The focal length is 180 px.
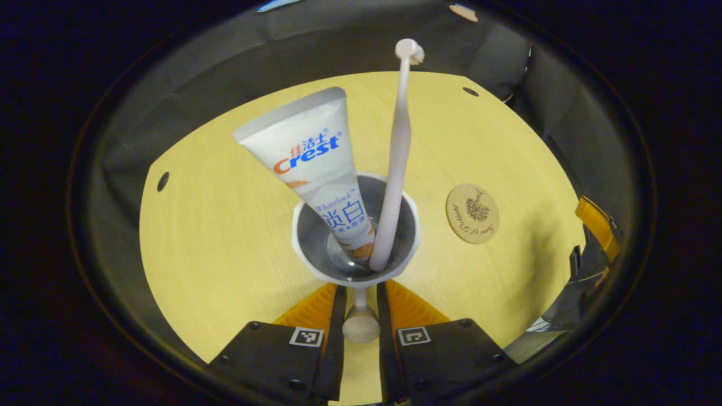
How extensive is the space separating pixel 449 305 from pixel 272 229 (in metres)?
0.26

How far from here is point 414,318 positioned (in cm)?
8.0

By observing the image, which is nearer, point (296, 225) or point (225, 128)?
point (296, 225)

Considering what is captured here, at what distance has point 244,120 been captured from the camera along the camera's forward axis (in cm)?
28.0

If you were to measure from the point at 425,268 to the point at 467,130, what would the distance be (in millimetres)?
299

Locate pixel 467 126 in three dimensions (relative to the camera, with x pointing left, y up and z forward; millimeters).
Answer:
(-216, 187, 284)

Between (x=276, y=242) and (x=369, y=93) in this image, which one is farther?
(x=369, y=93)

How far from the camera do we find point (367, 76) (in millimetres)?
341

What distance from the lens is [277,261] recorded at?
0.644 feet

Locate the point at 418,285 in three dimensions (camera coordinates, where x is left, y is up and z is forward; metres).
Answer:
(-0.069, -0.106, 0.191)

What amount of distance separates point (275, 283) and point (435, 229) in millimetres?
215

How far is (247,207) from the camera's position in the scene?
218 mm

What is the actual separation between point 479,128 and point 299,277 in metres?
0.44

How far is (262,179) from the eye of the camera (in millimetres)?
232

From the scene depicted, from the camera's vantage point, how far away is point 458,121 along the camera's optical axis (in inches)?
11.33

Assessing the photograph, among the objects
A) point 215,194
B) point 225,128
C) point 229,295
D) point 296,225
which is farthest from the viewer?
point 225,128

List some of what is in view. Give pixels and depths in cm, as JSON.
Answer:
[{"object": "bench", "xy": [225, 237], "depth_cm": 20.2}]

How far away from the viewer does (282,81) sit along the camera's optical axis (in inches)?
12.64
